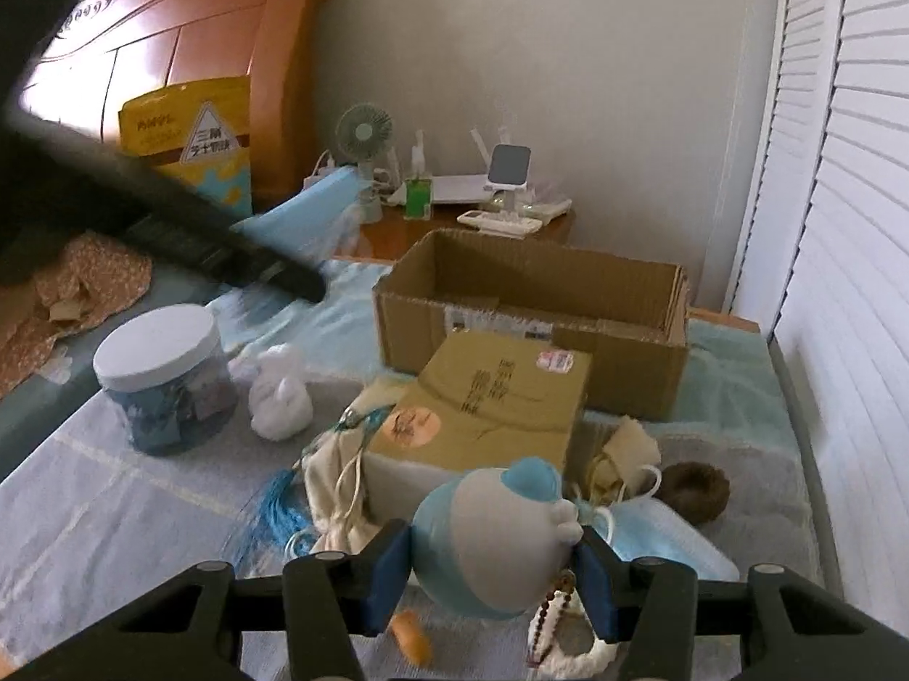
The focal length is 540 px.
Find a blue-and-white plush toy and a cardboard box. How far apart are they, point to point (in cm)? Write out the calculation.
Blue-and-white plush toy: at (496, 535), depth ≈ 12.5 cm
Cardboard box: at (613, 310), depth ≈ 46.5 cm
Offset across the image ≈ 16.0 cm
Depth offset = 46.5 - 12.5 = 34.0 cm
Distance = √(offset across the image² + depth offset²) = √(16.0² + 34.0²) = 37.6 cm
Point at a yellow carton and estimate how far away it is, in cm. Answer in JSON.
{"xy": [190, 130], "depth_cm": 74.3}
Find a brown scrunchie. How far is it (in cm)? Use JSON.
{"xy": [693, 489], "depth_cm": 29.3}
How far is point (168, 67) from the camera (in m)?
0.862
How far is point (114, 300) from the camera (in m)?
0.693
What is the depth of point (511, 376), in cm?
30.7
